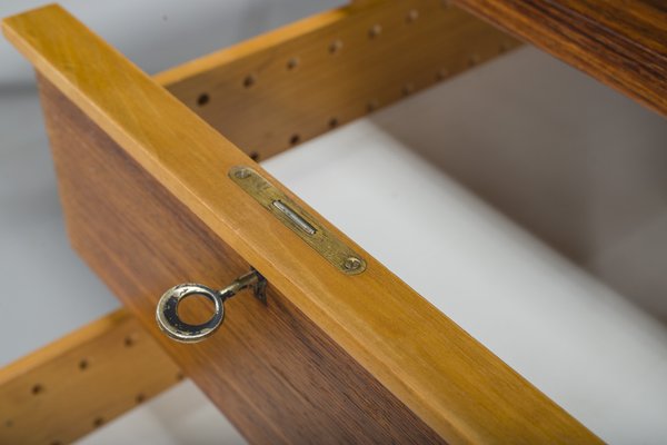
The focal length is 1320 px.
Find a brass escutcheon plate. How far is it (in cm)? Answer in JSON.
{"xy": [298, 220], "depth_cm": 47.6}
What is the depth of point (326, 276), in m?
0.457
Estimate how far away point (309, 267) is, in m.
0.459
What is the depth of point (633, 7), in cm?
55.9
